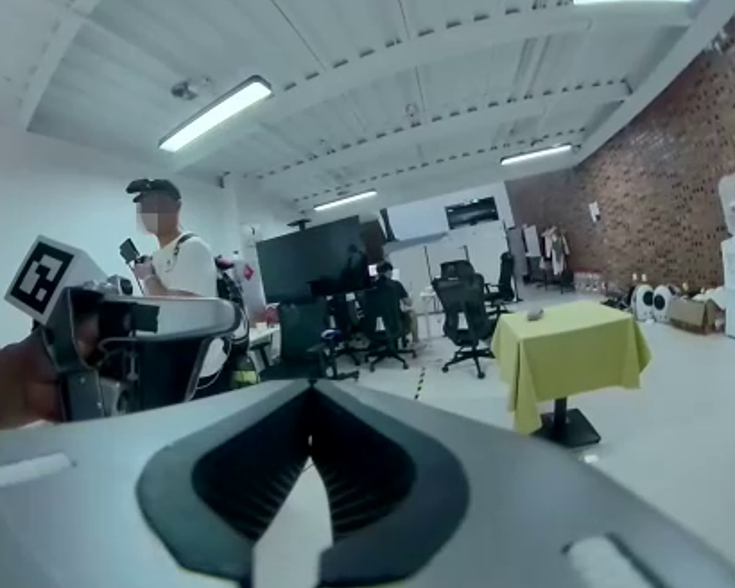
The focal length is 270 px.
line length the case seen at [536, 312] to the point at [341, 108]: 2.55 m
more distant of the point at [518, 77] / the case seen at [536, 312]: The point at [518, 77]
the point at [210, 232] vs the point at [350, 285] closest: The point at [350, 285]
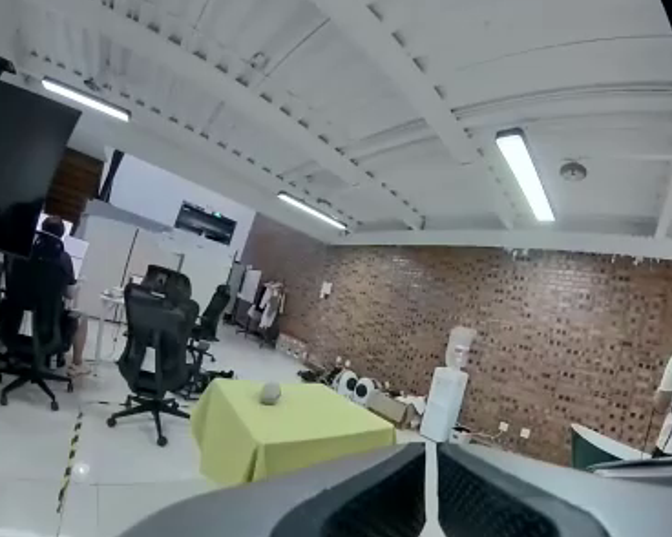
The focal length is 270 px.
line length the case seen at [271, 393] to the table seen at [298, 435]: 0.28 m
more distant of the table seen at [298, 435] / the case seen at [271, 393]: The case
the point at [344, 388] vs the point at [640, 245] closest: The point at [640, 245]
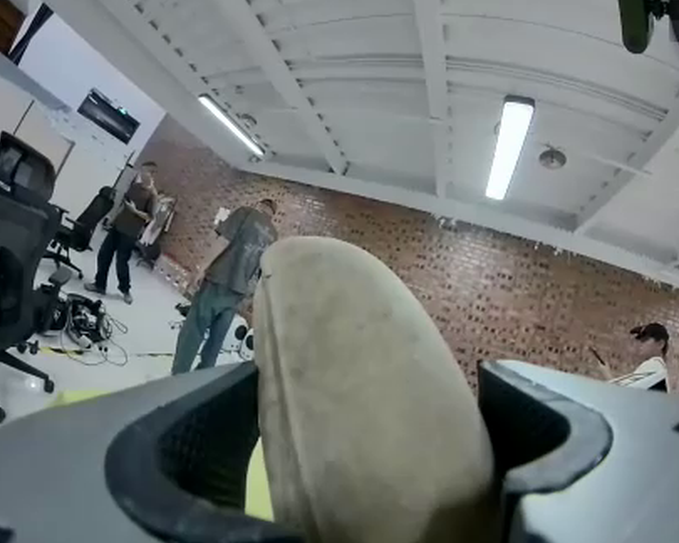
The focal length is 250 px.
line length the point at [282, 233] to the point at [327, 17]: 2.71 m
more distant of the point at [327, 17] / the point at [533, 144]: The point at [533, 144]
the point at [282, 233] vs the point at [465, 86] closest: The point at [465, 86]
